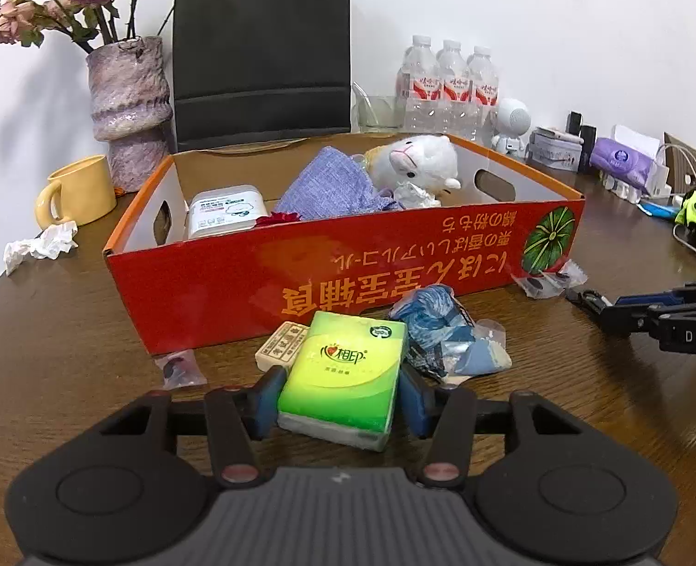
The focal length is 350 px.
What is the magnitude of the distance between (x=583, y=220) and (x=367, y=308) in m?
0.357

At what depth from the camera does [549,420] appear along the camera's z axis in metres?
0.078

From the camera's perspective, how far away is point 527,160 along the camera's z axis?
667mm

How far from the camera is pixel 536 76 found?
1.900ft

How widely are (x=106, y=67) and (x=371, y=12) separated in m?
0.444

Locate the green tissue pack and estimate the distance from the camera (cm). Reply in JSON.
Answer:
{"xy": [344, 376], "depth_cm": 14.0}

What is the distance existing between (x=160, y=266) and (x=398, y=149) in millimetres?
201

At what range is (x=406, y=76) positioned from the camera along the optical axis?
0.522 meters

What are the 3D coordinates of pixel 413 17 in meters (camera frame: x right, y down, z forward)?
(0.123, -0.485, 0.484)

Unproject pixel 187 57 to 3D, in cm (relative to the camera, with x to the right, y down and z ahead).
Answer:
(-22.3, -31.7, 36.7)

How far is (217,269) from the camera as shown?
0.531 feet

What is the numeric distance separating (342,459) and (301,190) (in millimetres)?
200

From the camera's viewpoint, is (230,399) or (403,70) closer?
(230,399)

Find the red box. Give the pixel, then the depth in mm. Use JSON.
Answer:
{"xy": [344, 274], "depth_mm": 189}

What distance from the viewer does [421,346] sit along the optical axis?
17.2 centimetres

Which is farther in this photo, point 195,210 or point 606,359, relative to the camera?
point 195,210

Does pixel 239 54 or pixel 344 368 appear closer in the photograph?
pixel 344 368

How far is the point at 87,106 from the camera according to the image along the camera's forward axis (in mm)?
434

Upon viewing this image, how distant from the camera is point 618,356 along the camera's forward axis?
0.181 meters
